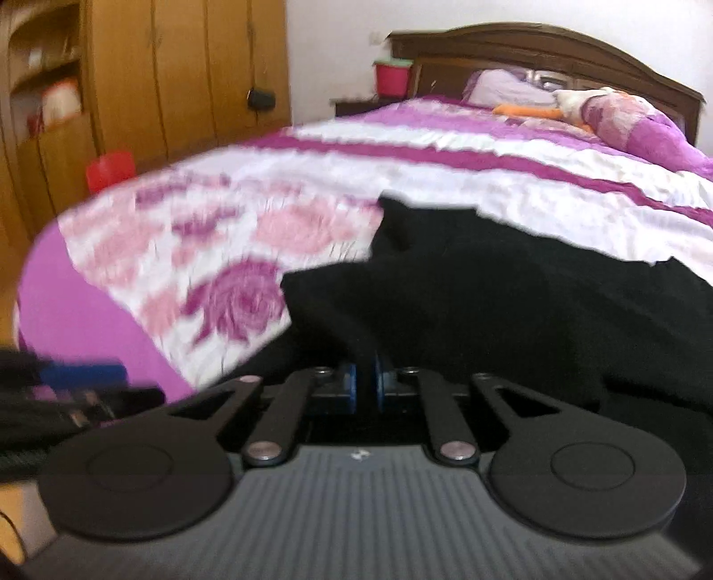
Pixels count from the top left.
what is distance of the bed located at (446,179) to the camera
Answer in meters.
That's 0.441 m.
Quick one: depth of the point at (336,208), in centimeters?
Its depth is about 37.6 cm.
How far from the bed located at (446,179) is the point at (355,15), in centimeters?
I get 223.3 cm.
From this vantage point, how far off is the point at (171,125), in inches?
Around 63.6 in.
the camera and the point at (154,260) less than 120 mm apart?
no
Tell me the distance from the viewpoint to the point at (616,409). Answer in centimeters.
About 12.3 cm.
